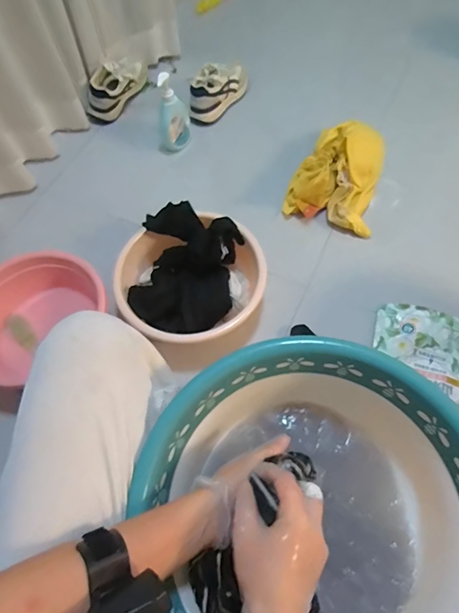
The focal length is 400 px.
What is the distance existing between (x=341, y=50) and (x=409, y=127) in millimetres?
493

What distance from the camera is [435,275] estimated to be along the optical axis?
2051 millimetres

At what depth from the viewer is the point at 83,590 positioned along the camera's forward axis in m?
0.316

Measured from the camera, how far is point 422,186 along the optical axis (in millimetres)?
2045

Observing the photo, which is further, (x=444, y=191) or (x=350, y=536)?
(x=444, y=191)

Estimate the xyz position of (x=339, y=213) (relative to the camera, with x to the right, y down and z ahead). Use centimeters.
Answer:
(27.7, -23.2, 99.4)

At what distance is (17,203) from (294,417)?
3.164ft

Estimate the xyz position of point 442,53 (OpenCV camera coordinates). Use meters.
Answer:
(0.937, -1.108, 1.744)

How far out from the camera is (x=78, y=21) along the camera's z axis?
113.4 cm

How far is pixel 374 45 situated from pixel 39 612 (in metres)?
2.223

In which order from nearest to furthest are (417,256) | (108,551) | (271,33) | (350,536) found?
(108,551) → (350,536) → (271,33) → (417,256)

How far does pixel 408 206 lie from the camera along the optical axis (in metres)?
2.124

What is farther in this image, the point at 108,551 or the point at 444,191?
the point at 444,191

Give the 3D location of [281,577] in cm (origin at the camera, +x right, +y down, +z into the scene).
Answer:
(4.2, 22.1, 32.4)

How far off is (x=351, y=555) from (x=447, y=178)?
1977mm

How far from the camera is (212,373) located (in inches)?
17.92

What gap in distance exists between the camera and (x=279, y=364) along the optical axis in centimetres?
47.9

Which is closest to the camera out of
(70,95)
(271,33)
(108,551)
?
(108,551)

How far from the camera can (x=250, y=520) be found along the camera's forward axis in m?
0.350

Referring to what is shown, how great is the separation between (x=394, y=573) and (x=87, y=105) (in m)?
1.347

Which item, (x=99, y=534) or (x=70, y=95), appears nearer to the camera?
(x=99, y=534)

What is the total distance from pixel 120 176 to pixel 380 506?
1.019 metres

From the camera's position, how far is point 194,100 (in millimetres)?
1169
